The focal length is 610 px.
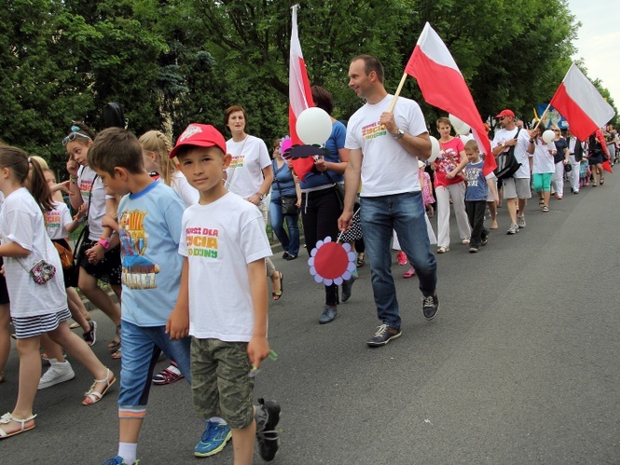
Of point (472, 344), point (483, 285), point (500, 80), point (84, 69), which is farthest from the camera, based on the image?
point (500, 80)

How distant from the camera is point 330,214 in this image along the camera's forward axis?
18.3 ft

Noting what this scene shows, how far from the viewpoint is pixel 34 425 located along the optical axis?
382cm

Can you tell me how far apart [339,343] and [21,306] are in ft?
7.76

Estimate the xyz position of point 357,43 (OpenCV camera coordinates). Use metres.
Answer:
(1.10, -4.38, 14.17)

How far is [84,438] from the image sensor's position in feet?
11.7

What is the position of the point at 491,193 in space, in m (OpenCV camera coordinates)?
(3.13, -0.67, 10.49)

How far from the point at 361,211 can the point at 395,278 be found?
2.68 m

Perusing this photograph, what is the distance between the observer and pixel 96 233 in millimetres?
5006

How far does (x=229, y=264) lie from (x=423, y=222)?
7.79ft

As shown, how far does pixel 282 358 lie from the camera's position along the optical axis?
186 inches

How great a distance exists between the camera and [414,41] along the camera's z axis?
63.7 feet

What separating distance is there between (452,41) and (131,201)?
64.0 ft

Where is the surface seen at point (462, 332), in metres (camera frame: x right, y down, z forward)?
(1.23, 0.81, 4.93)

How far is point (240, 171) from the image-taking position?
6.29 meters

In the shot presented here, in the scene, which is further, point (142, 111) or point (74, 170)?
point (142, 111)

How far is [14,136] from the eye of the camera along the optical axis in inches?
619

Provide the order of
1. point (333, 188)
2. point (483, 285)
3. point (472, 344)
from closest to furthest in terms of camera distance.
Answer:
point (472, 344), point (333, 188), point (483, 285)

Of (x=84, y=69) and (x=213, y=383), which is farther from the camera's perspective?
(x=84, y=69)

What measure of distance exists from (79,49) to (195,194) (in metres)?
16.1

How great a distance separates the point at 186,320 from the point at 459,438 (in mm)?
1512

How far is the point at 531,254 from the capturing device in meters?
8.18
